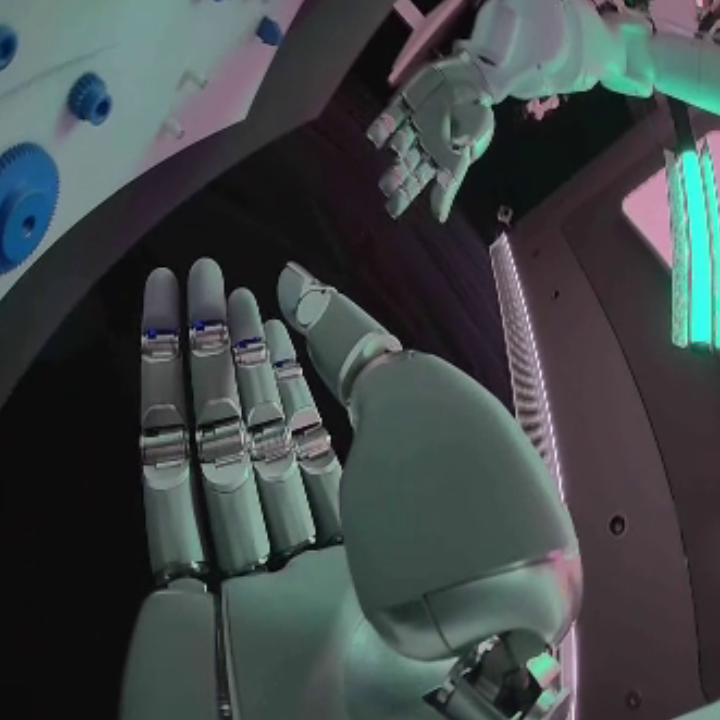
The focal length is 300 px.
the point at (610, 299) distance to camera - 1.441 meters.
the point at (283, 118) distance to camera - 0.470 meters.
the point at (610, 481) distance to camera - 1.009 meters.
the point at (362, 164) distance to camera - 1.379 meters.
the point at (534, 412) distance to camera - 1.503 meters.
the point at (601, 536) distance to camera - 0.926 meters.
